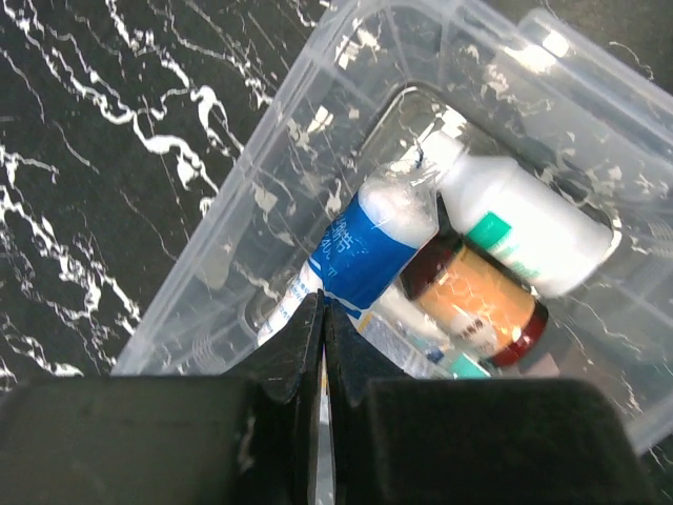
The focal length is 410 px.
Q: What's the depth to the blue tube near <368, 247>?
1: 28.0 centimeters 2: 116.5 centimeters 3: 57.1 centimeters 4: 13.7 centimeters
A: 4
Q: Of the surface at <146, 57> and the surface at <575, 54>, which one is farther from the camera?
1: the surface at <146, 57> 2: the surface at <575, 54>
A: 1
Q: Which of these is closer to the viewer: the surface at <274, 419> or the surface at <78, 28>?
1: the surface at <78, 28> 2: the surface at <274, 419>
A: 2
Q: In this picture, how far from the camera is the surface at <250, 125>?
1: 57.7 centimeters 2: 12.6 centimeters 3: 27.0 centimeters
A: 3
